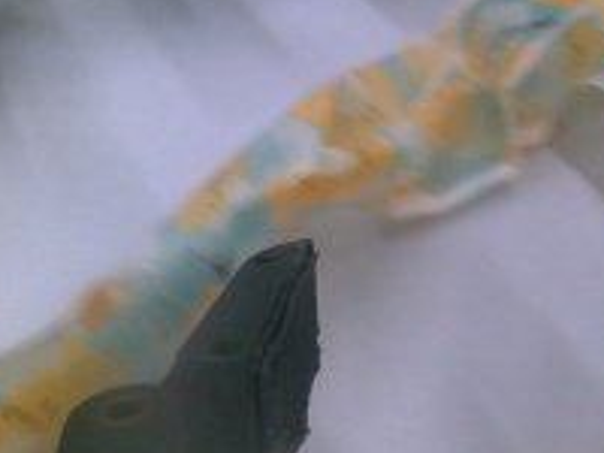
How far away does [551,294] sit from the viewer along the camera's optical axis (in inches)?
6.93

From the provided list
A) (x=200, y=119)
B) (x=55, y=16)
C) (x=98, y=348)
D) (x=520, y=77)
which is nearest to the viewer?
(x=98, y=348)

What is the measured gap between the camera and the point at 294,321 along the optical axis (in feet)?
0.278

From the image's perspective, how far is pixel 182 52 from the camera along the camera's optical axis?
300 millimetres

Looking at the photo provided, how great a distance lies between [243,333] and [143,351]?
0.111 meters

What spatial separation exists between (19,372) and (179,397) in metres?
0.120

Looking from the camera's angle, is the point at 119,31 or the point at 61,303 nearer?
the point at 61,303

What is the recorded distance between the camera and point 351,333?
18.9 cm

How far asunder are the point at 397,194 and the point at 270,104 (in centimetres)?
7.8

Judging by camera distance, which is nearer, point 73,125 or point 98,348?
point 98,348

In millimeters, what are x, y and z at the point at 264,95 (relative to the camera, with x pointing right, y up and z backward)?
(-14, 52, -269)

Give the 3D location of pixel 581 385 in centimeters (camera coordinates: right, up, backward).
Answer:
(7.1, -4.1, -15.8)

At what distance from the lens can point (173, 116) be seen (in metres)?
0.274

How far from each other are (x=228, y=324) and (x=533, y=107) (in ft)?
0.552

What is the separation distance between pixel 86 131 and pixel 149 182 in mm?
47

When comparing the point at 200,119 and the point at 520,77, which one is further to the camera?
the point at 200,119

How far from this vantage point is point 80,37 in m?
0.327

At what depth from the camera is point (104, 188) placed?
25.8 cm

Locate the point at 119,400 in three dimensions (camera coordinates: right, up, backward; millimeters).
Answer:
(-18, -18, -70)

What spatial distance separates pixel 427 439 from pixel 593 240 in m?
0.076

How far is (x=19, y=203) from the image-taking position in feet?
0.869

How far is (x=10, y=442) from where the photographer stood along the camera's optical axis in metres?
0.169

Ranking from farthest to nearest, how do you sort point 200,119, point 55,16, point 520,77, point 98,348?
1. point 55,16
2. point 200,119
3. point 520,77
4. point 98,348
